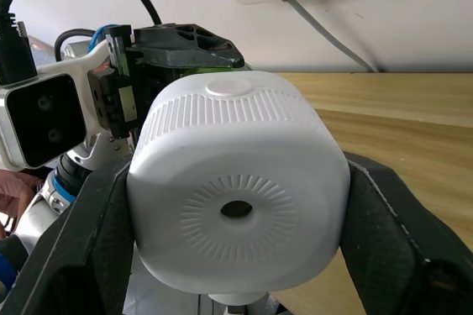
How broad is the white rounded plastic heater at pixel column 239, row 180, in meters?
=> 0.05 meters
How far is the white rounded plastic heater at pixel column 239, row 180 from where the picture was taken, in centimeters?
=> 8 centimeters
